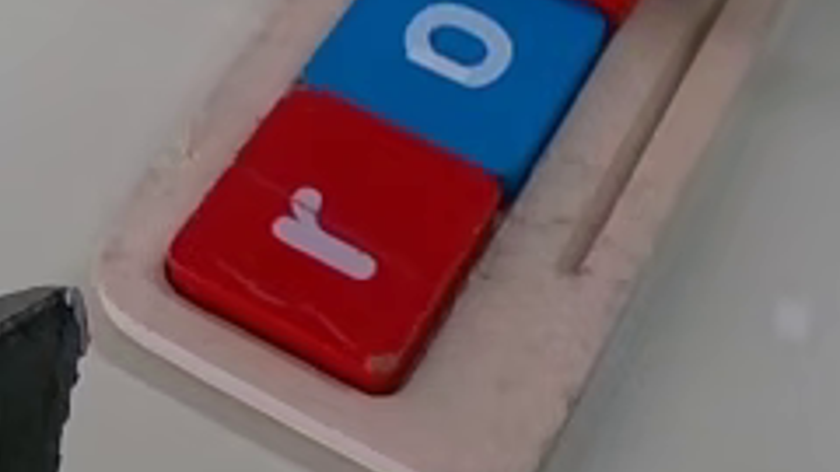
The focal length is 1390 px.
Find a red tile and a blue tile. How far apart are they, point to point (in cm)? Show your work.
Red tile: at (344, 229), depth ≈ 16.6 cm
Blue tile: at (453, 47), depth ≈ 18.2 cm
Gap in the image plane ≈ 2.8 cm
Depth gap = 18.2 − 16.6 = 1.6 cm
Total distance = √(gap in the image plane² + depth gap²) = √(2.8² + 1.6²) = 3.2 cm
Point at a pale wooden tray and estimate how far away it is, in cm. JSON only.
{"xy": [470, 431], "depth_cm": 16.3}
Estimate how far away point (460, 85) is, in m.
0.180
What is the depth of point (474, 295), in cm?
17.1
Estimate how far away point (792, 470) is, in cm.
16.6
